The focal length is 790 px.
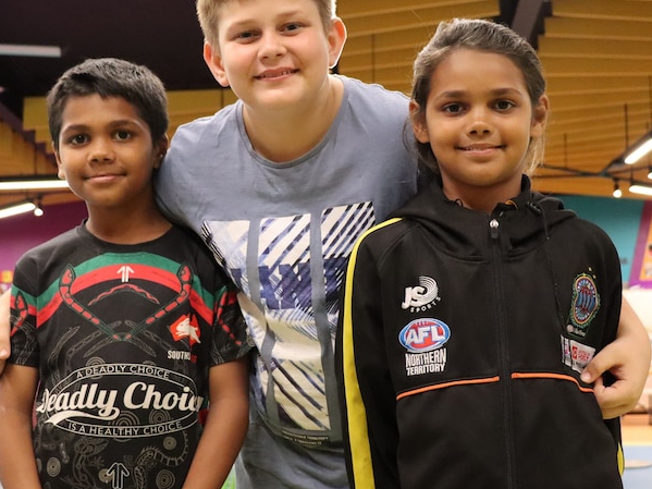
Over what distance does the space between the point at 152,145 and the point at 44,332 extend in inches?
16.1

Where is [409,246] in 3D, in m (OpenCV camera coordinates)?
(0.13, 0.00, 1.25)

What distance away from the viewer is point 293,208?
1.43 meters

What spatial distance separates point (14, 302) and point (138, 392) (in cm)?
30

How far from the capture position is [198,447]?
1358 millimetres

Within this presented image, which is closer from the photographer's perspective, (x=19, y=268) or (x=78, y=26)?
(x=19, y=268)

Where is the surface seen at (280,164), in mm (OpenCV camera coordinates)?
(-83, -145, 1445)

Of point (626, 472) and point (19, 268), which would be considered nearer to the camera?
point (19, 268)

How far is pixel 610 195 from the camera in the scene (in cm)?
1367

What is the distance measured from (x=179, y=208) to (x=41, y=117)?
8627 millimetres

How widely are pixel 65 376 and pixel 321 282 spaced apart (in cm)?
46

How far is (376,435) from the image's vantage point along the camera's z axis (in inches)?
48.4

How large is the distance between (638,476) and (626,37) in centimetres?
376

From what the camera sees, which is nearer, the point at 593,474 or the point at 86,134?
the point at 593,474

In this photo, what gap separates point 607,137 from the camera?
425 inches

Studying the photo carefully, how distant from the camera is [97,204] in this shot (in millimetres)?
1451

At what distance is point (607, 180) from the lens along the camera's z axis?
13.3 metres

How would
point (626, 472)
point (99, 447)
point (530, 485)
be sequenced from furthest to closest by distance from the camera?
point (626, 472) > point (99, 447) > point (530, 485)

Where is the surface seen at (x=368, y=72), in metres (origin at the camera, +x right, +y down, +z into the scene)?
(0.41, -1.64, 7.57)

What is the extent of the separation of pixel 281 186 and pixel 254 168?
2.7 inches

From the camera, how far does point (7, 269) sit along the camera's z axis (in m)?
14.0

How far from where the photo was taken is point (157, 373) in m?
1.36

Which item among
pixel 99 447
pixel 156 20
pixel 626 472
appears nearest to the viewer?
pixel 99 447
